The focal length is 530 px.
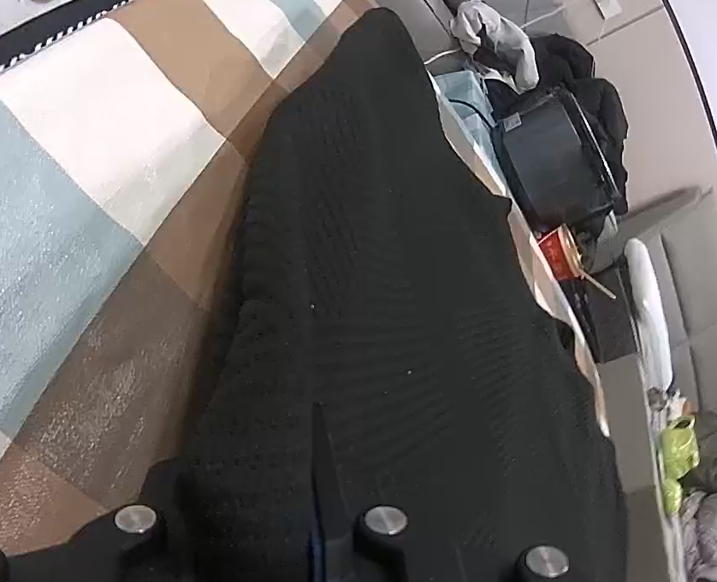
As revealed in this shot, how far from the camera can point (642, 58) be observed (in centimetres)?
188.0

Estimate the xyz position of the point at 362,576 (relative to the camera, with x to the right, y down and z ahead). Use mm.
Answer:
(2, 43, 72)

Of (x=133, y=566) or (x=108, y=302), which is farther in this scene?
(x=108, y=302)

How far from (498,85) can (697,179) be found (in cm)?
166.6

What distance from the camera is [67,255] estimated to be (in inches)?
4.39

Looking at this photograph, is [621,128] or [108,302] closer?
[108,302]

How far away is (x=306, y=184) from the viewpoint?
181 mm

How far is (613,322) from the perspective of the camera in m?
2.174

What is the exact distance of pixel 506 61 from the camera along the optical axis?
4.447 feet

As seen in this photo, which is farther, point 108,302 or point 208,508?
point 108,302

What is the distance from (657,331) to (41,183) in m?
2.519

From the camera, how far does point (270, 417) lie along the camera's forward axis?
4.04 inches

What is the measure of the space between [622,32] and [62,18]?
6.698 ft

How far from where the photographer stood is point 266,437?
0.098 m

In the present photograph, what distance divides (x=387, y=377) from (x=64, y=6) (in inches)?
33.65

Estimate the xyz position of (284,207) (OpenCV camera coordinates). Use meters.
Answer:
(-0.022, -0.025, 0.160)

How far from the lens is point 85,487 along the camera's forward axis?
9.7 cm

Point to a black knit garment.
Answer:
[392,259]
